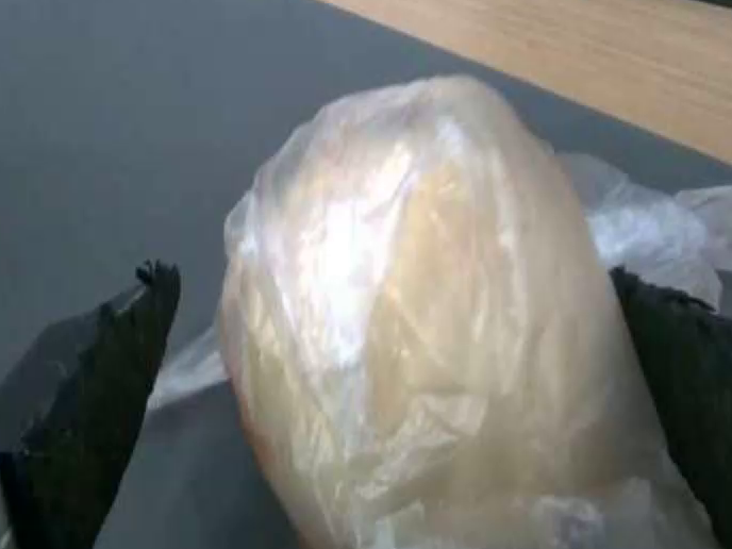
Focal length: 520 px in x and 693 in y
camera depth of the point at 104,32: 22.8 cm.
3D distance between the point at 574,40 and the point at 47,220: 22.5 cm.
the point at 641,84 z distance from camera: 22.5 cm.
distance between the point at 111,486 and the point at 641,84: 23.0 cm.
depth of the point at 27,25: 22.8 cm.
depth at the point at 111,486: 9.3 cm.
the point at 104,32 to the point at 639,150 dist: 22.7 cm.
